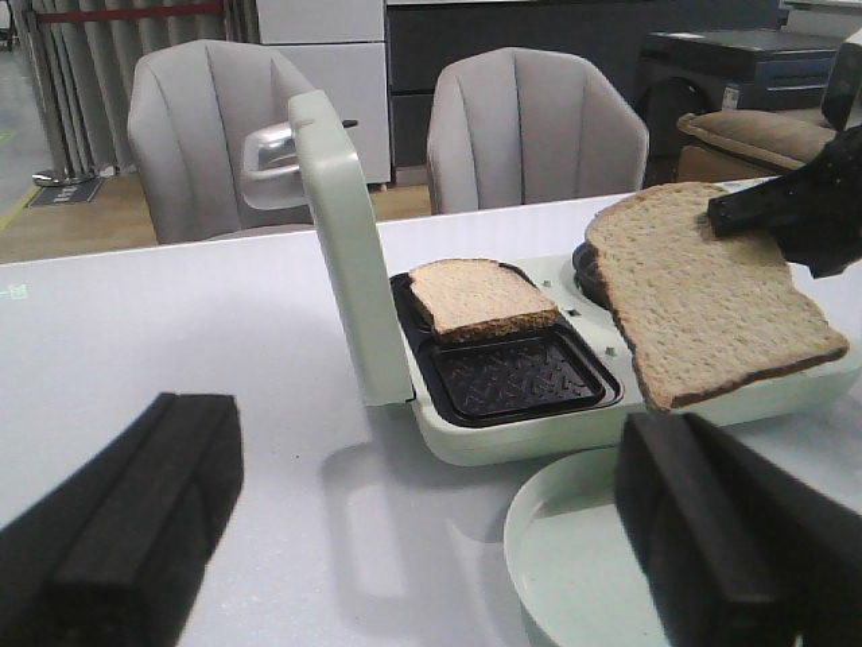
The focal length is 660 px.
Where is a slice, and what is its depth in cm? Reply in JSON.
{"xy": [714, 317], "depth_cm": 36.7}
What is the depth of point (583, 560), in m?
0.401
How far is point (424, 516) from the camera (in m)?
0.441
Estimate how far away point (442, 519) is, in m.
0.439
